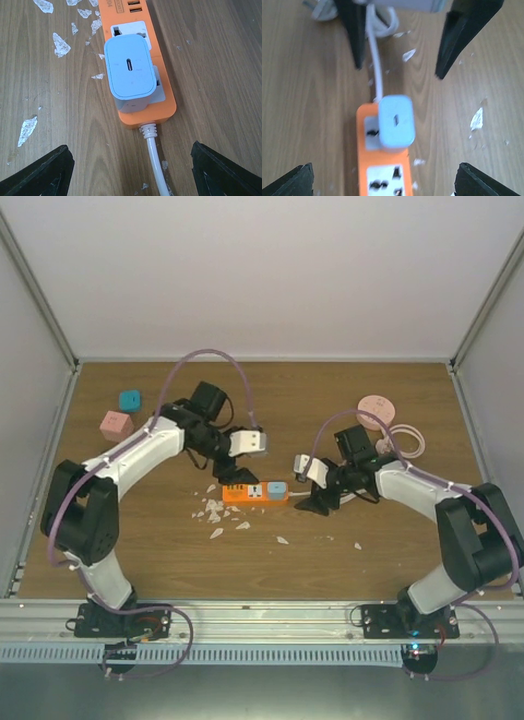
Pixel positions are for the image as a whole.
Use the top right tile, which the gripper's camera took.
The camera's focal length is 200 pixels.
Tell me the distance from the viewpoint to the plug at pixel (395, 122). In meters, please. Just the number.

0.164

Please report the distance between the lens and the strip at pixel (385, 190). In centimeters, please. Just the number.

18.3

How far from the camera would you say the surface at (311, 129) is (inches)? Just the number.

9.0

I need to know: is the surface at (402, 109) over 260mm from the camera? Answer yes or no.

No.

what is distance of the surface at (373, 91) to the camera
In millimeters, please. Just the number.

250

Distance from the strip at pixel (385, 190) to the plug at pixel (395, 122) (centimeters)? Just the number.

6.9

